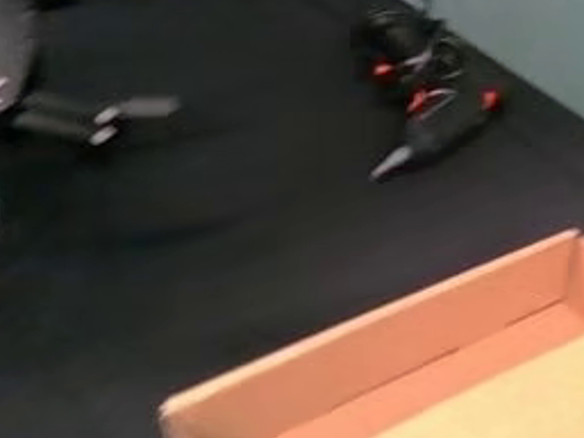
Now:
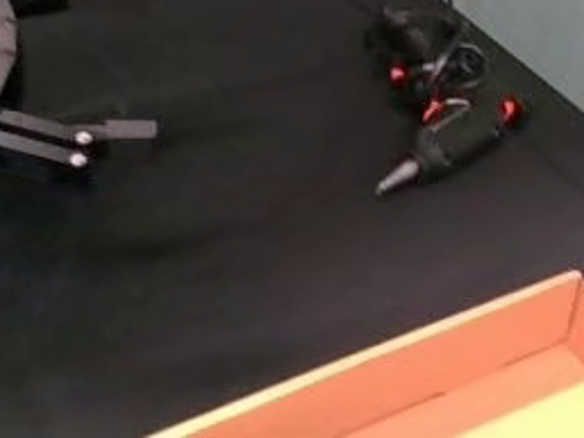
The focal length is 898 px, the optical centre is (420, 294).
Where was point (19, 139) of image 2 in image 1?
[43, 120]
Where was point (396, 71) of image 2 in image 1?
[381, 67]
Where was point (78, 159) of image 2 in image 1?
[100, 138]
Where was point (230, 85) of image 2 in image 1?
[221, 88]
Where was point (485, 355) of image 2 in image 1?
[492, 312]
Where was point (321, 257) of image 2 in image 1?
[326, 237]
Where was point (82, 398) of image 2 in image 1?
[112, 372]
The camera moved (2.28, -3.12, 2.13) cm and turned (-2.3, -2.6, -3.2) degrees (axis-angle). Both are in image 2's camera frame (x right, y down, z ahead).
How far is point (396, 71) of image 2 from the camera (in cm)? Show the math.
Match in image 1: (381, 67)
Lens distortion: small
Without the rotation = (381, 67) rotated by (2.3, 2.6, 3.2) degrees = (435, 28)
Parallax in y = 28 − 71 = -43 px
Pixels from centre = 28 − 294 = -266 px
Depth = (focal length × move down − pixels from centre × move ahead) / parallax = (898 × (-3.12) − (-266) × 2.13) / (-43) = (-2801.76 − (-566.58)) / (-43) = -2235.18 / (-43) = 52.0 cm
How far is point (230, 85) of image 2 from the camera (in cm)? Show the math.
Match in image 1: (221, 88)
Lens distortion: small
Without the rotation = (221, 88) rotated by (2.3, 2.6, 3.2) degrees = (274, 42)
Parallax in x = 274 − 230 = 44 px
Pixels from centre = 274 − 420 = -146 px
Depth = (focal length × move right − pixels from centre × move ahead) / parallax = (898 × 2.28 − (-146) × 2.13) / 44 = (2047.44 − (-310.98)) / 44 = 2358.42 / 44 = 53.6 cm
